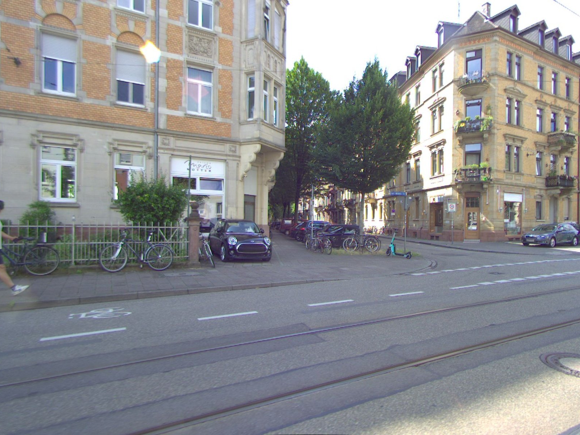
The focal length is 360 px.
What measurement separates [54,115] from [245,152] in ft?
24.7

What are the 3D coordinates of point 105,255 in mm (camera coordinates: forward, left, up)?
(9722, 4840, -967)

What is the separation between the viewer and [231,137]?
1711cm

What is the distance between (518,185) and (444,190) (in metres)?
6.05

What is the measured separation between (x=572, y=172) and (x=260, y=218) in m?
31.5

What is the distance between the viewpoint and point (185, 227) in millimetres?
11887

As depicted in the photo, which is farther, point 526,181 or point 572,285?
point 526,181

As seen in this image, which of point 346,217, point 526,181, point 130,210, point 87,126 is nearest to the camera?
point 130,210

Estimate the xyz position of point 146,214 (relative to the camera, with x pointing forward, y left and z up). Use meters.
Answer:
(12.00, 4.68, 0.09)

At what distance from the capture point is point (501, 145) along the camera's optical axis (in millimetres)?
27051

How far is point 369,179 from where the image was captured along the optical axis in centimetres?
1665

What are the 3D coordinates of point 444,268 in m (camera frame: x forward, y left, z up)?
(11.34, -5.06, -1.60)

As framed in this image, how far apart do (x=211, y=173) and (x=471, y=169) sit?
64.7 feet

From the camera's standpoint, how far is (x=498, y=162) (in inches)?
1057

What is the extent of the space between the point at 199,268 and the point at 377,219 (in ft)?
124

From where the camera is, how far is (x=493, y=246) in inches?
832

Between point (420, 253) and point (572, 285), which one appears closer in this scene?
point (572, 285)

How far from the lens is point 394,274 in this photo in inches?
397

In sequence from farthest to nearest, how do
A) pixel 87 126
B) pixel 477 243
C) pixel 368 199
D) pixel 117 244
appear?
pixel 368 199
pixel 477 243
pixel 87 126
pixel 117 244

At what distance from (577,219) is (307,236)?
2988 cm

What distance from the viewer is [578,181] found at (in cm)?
3262

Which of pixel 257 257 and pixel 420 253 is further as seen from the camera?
pixel 420 253

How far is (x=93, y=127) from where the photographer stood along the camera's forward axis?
14.8 meters
